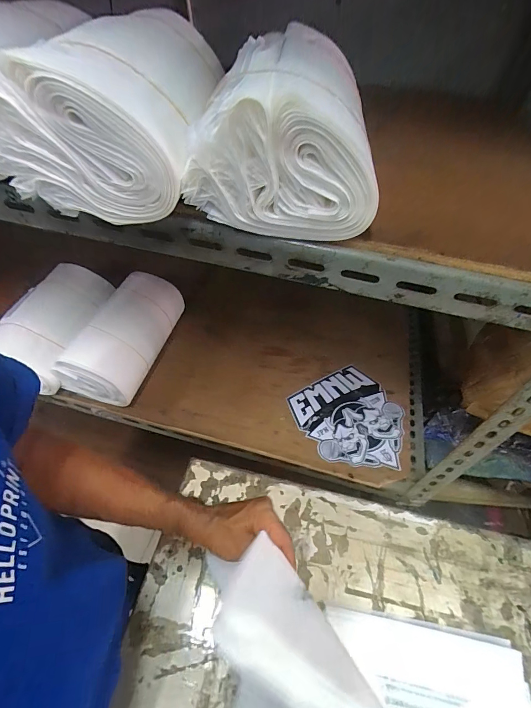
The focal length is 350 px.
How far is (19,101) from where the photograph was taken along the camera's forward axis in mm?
239

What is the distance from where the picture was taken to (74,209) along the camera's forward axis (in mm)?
298

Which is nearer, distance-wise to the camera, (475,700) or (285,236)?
(285,236)

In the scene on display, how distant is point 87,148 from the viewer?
0.259 meters

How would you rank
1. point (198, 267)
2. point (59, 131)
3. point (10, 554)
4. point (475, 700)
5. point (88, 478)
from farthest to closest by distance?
1. point (198, 267)
2. point (475, 700)
3. point (88, 478)
4. point (59, 131)
5. point (10, 554)

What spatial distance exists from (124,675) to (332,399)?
19.55 inches

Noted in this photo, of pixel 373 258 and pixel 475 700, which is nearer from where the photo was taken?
pixel 373 258

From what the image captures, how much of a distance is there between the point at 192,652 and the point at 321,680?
0.860 feet

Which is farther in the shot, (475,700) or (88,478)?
(475,700)

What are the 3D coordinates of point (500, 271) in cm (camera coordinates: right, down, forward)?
(19.2, -6.7, 28.6)

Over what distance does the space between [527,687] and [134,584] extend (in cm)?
53.1

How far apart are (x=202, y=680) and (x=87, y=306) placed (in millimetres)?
583

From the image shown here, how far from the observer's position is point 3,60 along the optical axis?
0.744 ft

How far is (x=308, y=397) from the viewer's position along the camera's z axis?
665 mm

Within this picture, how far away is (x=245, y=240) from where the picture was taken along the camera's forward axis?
1.037 ft

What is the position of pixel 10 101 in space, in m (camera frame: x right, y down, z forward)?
(-0.175, -0.173, 0.239)

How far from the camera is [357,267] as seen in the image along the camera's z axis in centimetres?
30.7

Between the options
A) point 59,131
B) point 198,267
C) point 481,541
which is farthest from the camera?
point 198,267

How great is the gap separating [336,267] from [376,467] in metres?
0.399

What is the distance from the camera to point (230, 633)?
277mm

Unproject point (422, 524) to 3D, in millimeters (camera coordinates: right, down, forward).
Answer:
(255, 276, 566)

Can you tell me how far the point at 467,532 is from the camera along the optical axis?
0.562 meters

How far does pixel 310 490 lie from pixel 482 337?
1.268 feet
